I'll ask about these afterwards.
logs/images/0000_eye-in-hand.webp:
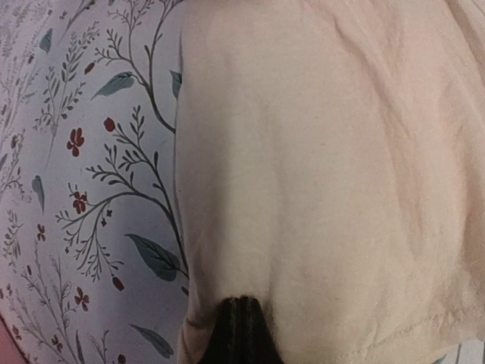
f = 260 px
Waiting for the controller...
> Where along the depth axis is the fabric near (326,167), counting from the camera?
Roughly 88 mm.
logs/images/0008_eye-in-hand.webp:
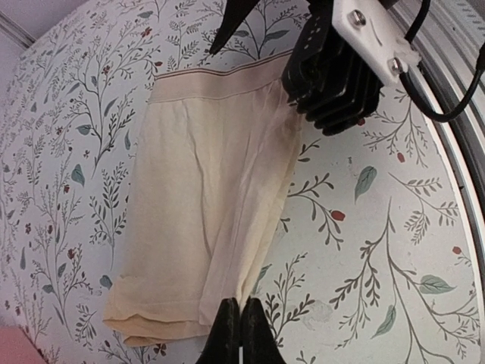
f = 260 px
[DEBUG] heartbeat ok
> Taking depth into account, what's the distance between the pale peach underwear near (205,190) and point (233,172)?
Roughly 26 mm.
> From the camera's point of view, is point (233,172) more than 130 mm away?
Yes.
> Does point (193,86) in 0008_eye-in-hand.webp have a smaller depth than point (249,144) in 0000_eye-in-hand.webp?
No.
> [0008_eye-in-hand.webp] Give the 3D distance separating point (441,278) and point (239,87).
Roughly 233 mm.
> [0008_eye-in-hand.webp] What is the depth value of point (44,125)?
Roughly 314 mm.
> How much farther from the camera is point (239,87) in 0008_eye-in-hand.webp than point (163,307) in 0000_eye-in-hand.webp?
117 mm.
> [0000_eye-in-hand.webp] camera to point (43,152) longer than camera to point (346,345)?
Yes.
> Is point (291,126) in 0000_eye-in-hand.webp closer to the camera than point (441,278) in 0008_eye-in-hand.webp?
Yes.
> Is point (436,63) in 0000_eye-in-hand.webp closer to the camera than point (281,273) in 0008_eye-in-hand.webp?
Yes.
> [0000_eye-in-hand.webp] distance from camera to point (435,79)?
Roughly 75 mm.
